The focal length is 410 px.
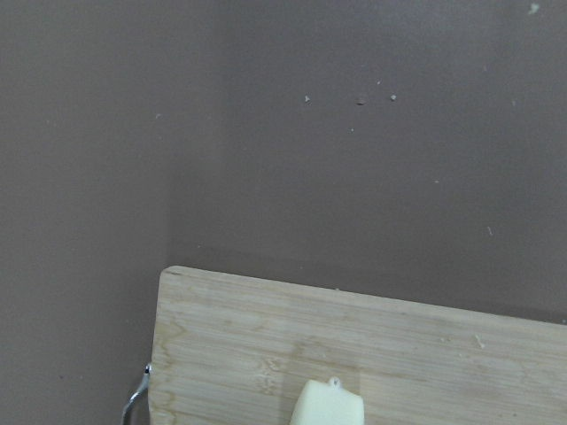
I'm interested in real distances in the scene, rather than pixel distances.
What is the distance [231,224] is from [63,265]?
4.82 inches

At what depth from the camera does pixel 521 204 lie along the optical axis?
0.235 m

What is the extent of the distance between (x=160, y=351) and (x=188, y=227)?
0.256 ft

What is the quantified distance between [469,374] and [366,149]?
0.456 feet

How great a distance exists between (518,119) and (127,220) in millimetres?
248

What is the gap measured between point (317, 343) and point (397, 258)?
0.069 m

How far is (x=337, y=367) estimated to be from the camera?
0.235 metres

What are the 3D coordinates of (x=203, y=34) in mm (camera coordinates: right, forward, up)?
(-51, 259, 112)

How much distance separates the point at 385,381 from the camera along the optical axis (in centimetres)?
23.1

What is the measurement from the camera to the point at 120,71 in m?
0.268

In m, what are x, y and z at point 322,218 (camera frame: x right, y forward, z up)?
(0.023, 0.252, -0.004)

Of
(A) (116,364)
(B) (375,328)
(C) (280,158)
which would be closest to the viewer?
(B) (375,328)

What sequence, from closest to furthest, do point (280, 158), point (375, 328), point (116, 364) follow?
point (375, 328), point (280, 158), point (116, 364)

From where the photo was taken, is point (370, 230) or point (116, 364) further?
point (116, 364)

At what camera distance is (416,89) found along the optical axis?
24.1 centimetres

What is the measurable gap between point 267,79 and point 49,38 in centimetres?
15.3

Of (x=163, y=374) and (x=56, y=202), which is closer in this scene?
(x=163, y=374)

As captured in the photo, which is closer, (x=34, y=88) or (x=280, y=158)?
(x=280, y=158)

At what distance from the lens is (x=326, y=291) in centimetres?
23.8

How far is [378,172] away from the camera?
24.6 cm

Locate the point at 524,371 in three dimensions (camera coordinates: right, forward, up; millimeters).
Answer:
(129, 221, -87)

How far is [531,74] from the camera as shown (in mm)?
231

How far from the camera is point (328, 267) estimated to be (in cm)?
25.2
